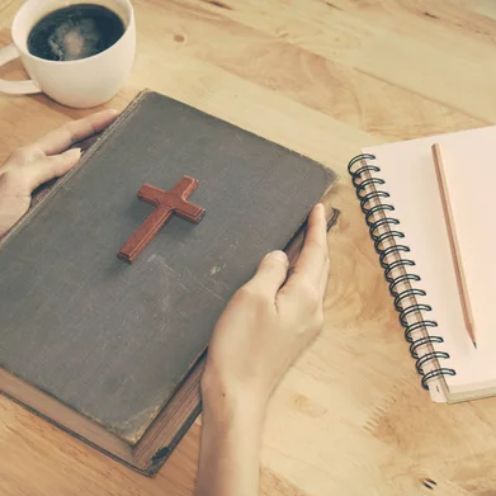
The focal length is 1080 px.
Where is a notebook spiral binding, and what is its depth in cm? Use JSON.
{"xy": [397, 268], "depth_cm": 79.9}
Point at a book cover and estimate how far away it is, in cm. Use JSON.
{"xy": [113, 303], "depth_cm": 75.1}
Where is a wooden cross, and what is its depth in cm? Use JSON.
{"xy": [161, 215], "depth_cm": 77.6}
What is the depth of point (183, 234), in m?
0.78
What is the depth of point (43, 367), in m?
0.73
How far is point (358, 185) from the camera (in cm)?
84.4
